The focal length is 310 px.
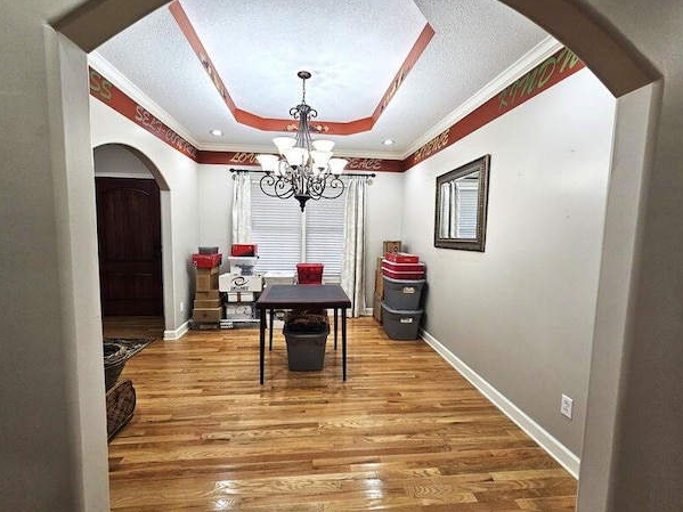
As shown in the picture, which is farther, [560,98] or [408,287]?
[408,287]

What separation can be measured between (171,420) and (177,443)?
0.29 meters

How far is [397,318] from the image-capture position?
3.91m

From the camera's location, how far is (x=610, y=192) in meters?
1.06

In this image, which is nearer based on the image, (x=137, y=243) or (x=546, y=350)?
(x=546, y=350)

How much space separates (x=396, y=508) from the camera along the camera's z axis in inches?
59.1

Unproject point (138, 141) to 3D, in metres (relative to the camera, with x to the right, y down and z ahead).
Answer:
(-1.91, -1.07, 2.88)

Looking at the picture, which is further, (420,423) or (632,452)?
(420,423)

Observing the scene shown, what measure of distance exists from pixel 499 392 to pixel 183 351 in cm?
314

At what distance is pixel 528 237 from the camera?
221 centimetres

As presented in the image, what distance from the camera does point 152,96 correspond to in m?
2.88

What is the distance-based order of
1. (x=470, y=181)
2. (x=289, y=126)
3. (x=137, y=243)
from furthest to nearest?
(x=137, y=243), (x=289, y=126), (x=470, y=181)

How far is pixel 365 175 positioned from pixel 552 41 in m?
3.01

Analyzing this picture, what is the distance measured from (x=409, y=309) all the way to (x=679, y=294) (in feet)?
9.89

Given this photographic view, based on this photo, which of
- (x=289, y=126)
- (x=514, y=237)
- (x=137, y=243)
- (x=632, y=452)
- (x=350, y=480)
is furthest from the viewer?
(x=137, y=243)

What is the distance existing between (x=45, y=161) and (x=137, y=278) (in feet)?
15.4

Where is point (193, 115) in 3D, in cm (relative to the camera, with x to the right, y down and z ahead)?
(-161, -152, 335)

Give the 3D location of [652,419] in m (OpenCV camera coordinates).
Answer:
(0.98, 0.52, 0.99)

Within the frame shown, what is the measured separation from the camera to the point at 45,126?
75 cm

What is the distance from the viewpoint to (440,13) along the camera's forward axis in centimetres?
176

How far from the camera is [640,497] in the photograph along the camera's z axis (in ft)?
3.35

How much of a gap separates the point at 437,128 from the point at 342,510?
356cm

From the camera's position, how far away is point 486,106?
2.71 metres
